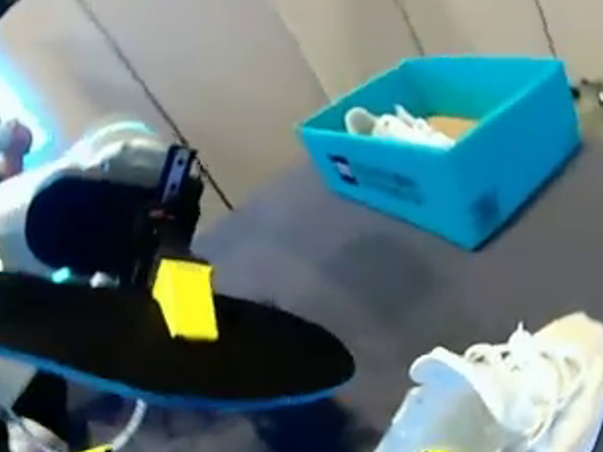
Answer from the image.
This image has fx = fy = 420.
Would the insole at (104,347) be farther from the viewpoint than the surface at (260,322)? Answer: No
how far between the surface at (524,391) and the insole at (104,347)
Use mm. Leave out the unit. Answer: 239
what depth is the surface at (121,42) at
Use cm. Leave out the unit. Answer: 161.3
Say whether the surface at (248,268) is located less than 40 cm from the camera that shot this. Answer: No
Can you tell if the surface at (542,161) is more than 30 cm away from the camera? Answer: Yes
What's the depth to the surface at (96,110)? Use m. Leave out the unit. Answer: 1.711
